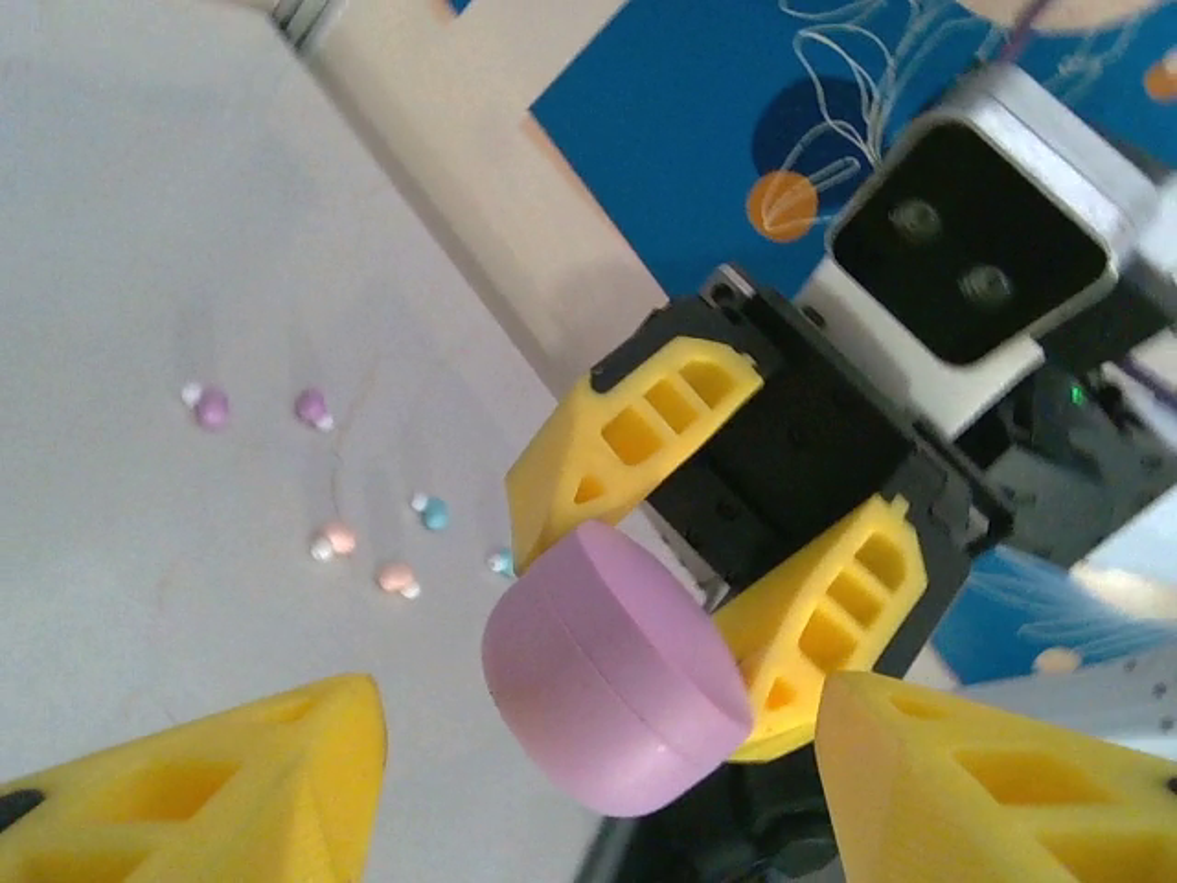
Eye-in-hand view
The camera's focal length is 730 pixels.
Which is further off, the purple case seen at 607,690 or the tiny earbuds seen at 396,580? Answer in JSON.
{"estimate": "tiny earbuds"}

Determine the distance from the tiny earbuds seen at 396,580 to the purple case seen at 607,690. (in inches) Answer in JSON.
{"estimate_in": 14.2}

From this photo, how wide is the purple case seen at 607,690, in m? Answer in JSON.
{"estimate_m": 0.037}

